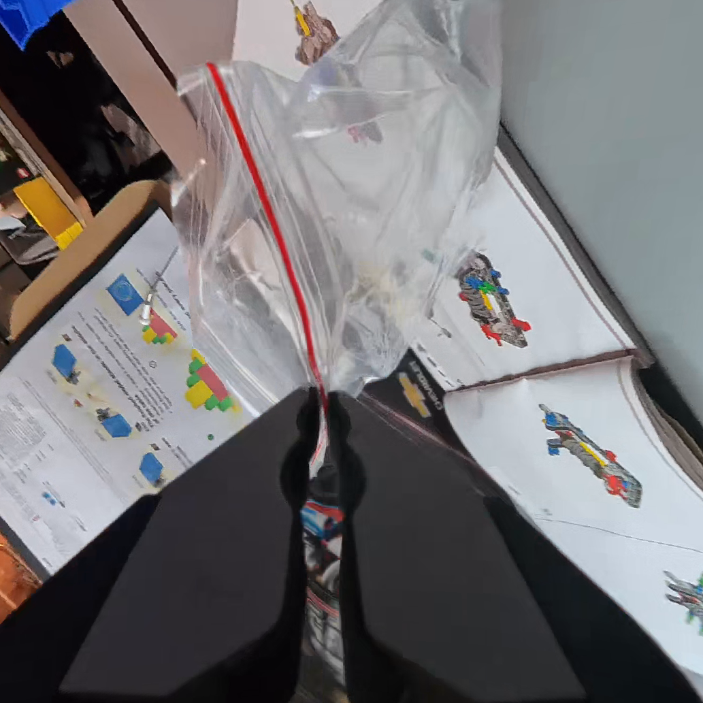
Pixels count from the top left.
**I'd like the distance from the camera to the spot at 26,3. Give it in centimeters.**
37.0 centimeters

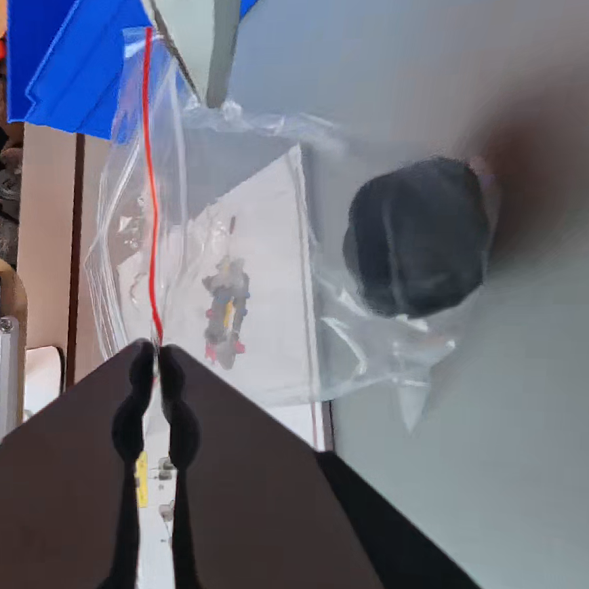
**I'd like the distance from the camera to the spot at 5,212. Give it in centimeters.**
236.6 centimeters

